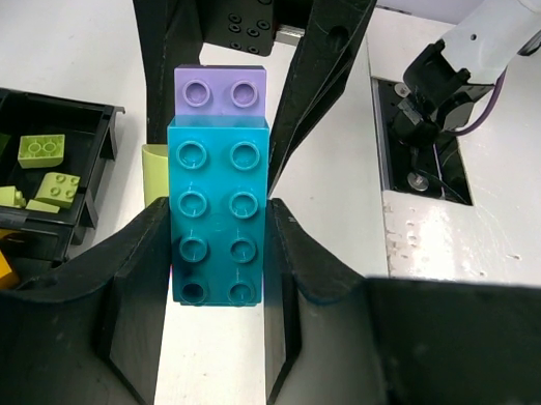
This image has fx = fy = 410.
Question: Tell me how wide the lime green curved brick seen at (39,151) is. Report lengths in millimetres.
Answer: Approximately 47 millimetres.

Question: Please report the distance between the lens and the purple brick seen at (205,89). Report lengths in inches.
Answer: Approximately 5.4 inches.

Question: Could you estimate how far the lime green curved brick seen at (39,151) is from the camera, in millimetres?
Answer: Approximately 452 millimetres.

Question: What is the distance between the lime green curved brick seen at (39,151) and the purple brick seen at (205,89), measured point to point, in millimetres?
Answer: Approximately 377 millimetres.

